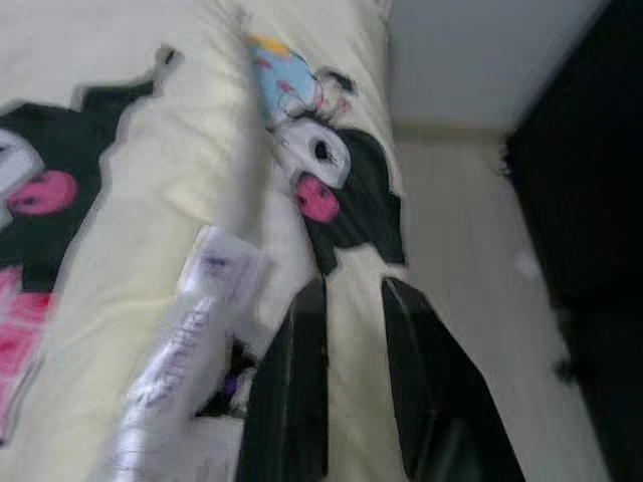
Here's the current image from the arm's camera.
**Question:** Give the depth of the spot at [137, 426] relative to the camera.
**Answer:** About 6.3 inches

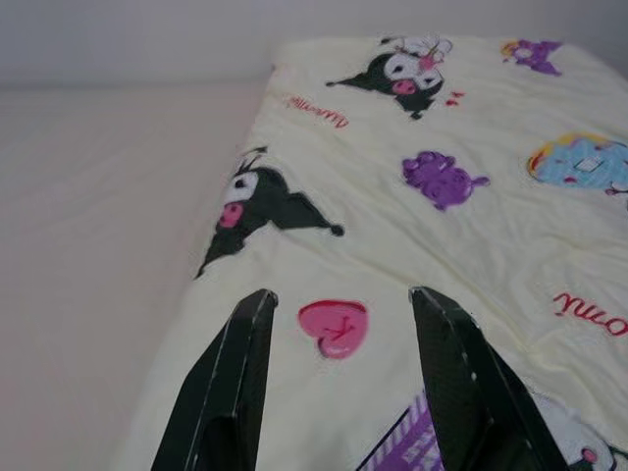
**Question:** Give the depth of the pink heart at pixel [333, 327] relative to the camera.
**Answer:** About 15.2 inches

